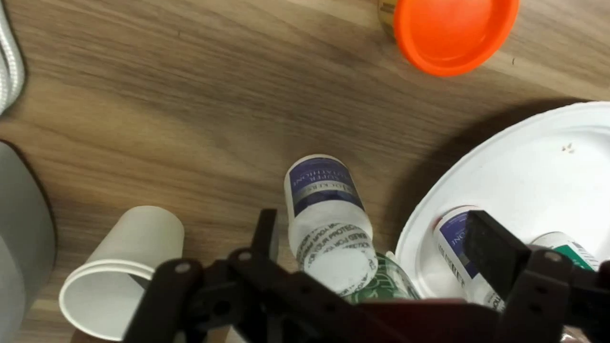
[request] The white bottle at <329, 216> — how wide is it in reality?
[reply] About 0.044 m.
